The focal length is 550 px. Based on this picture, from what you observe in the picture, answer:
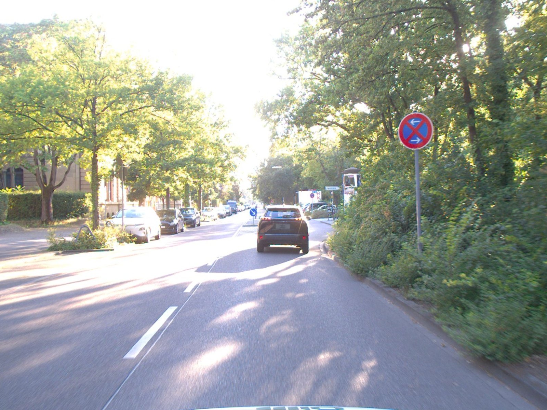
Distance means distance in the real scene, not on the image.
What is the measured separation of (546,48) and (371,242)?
22.7ft

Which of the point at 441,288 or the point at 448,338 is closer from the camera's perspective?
the point at 448,338

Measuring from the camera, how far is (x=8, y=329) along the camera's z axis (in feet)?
23.0

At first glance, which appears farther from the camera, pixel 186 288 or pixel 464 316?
pixel 186 288

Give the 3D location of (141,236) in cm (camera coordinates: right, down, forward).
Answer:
(-582, 131, 2431)

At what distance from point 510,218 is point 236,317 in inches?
167

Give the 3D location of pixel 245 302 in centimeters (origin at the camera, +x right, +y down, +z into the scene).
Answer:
(-44, 148, 874)

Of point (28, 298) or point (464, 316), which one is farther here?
point (28, 298)

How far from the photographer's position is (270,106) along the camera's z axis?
3063 cm

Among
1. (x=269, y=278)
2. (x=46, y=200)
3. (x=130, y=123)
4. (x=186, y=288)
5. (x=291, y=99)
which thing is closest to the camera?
(x=186, y=288)

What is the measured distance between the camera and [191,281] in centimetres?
1137

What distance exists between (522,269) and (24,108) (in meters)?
19.0

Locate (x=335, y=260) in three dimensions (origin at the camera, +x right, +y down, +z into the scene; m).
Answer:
(1.76, 1.52, 15.73)

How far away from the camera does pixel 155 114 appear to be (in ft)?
77.0

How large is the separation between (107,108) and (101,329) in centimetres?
1645

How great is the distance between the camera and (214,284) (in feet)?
35.7

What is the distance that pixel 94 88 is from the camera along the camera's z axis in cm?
1975

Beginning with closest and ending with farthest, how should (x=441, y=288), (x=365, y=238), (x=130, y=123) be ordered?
(x=441, y=288) < (x=365, y=238) < (x=130, y=123)

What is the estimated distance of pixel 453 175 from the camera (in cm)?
989

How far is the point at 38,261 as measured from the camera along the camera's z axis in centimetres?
1612

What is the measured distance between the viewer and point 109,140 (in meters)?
20.1

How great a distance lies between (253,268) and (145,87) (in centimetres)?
965

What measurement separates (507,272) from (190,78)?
17.4 meters
